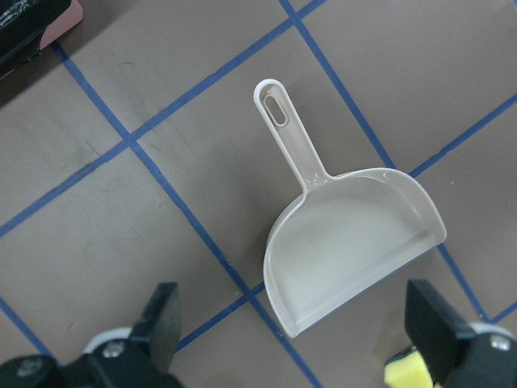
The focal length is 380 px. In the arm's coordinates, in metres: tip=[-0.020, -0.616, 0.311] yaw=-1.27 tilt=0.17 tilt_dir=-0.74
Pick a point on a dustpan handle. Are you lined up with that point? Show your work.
Dustpan handle: pixel (273, 103)
Where the gripper would land: (244, 195)
Error right in the image ≈ 0.038 m
Error up in the image ≈ 0.111 m
Image right, in the arm's axes = (cos(yaw), sin(yaw)) = (cos(-1.27), sin(-1.27)) = (0.296, -0.955)
Image up, in the arm's axes = (-sin(yaw), cos(yaw)) = (0.955, 0.296)
Move = error right · image right + error up · image up = 0.038 · (0.296, -0.955) + 0.111 · (0.955, 0.296) = (0.117, -0.003) m
New position = tip + move = (-0.020, -0.616) + (0.117, -0.003) = (0.097, -0.619) m
Length of the move = √(0.117² + (-0.003)²) = 0.117 m
Lined up (within 0.02 m)? 0.117 ≥ 0.02, so no
